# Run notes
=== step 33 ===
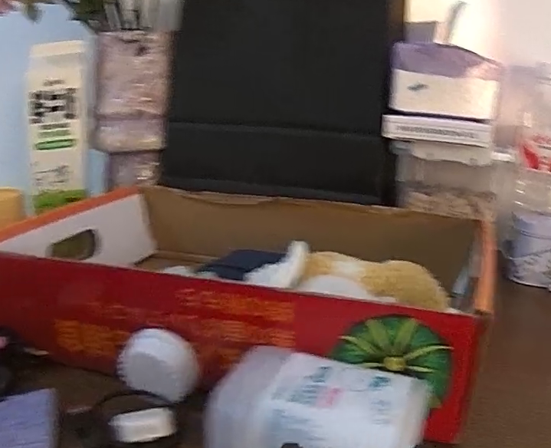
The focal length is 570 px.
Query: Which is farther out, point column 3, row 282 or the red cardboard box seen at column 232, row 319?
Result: point column 3, row 282
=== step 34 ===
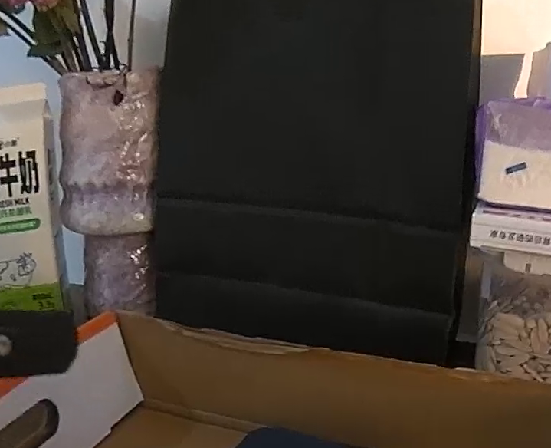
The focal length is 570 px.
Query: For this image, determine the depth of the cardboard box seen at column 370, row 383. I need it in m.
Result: 0.318
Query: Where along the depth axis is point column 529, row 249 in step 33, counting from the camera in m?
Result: 0.510
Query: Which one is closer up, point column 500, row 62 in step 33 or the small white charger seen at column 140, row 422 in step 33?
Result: small white charger seen at column 140, row 422 in step 33
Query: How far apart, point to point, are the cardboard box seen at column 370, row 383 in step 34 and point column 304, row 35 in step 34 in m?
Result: 0.257
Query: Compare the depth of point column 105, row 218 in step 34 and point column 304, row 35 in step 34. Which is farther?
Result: point column 105, row 218 in step 34
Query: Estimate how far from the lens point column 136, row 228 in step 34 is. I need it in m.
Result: 0.507
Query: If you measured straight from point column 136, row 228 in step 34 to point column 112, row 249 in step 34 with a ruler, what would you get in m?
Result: 0.039
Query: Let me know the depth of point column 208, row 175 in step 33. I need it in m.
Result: 0.656
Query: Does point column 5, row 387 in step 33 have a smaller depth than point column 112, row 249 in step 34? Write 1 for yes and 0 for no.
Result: 1
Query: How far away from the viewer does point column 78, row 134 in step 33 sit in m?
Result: 0.669
